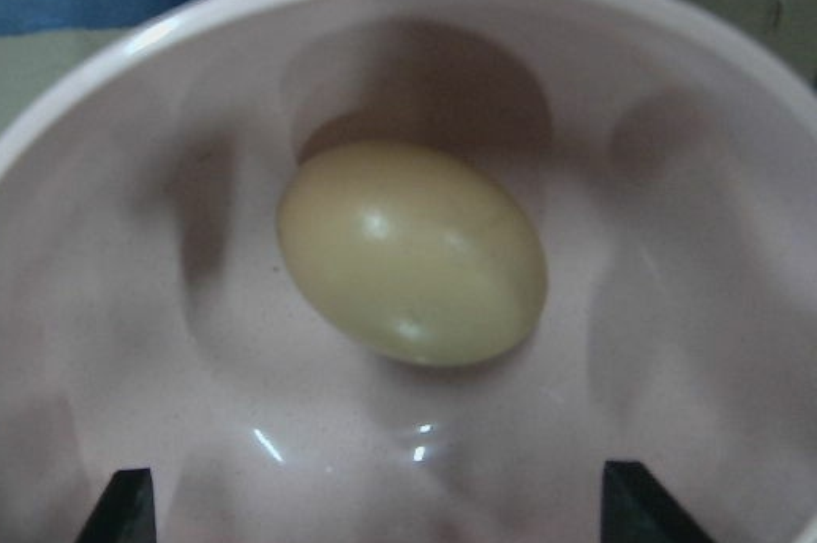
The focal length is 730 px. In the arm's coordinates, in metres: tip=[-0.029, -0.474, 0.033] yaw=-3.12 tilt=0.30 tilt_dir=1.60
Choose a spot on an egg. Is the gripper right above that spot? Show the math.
Egg: at (403, 243)
Spot straight below the gripper: (364, 410)
Error right in the picture ≈ 0.006 m
Error up in the picture ≈ 0.058 m
Picture right, in the arm's axes = (cos(yaw), sin(yaw)) = (cos(-3.12), sin(-3.12)) = (-1.000, -0.022)
Picture up, in the arm's axes = (-sin(yaw), cos(yaw)) = (0.022, -1.000)
Move = error right * picture right + error up * picture up = 0.006 * (-1.000, -0.022) + 0.058 * (0.022, -1.000) = (-0.005, -0.058) m
Goal = tip + move = (-0.029, -0.474) + (-0.005, -0.058) = (-0.034, -0.532) m
Distance to move = sqrt((-0.005)^2 + (-0.058)^2) = 0.058 m
Lined up (within 0.02 m)? 0.058 >= 0.02, so no
